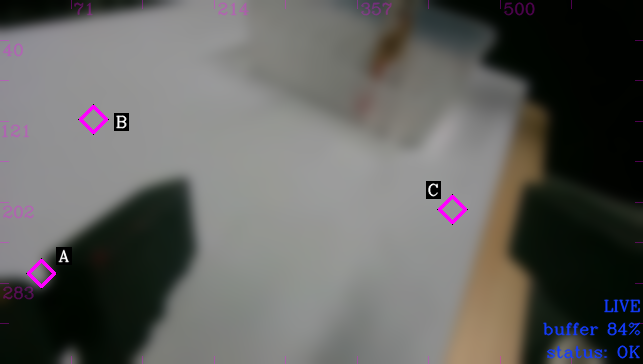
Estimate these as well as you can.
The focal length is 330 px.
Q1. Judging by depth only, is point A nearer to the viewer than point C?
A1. yes

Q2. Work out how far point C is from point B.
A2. about 29.9 cm

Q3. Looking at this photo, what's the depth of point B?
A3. about 26.4 cm

